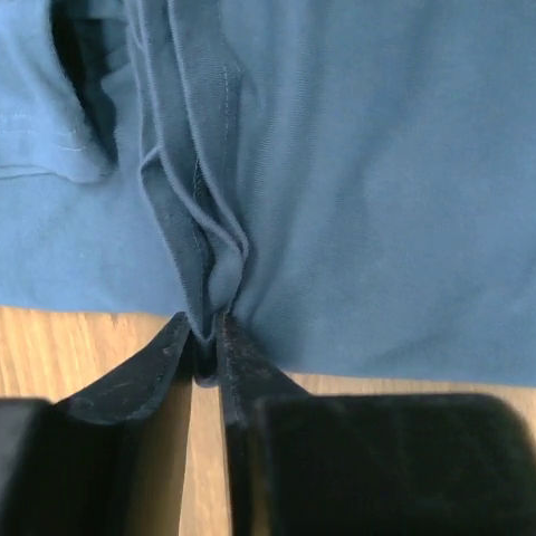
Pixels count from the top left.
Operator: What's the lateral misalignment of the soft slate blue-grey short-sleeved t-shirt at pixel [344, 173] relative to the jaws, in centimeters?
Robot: right 4.4
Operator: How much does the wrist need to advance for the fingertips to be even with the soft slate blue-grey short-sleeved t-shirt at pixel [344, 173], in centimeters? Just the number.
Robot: 2.9
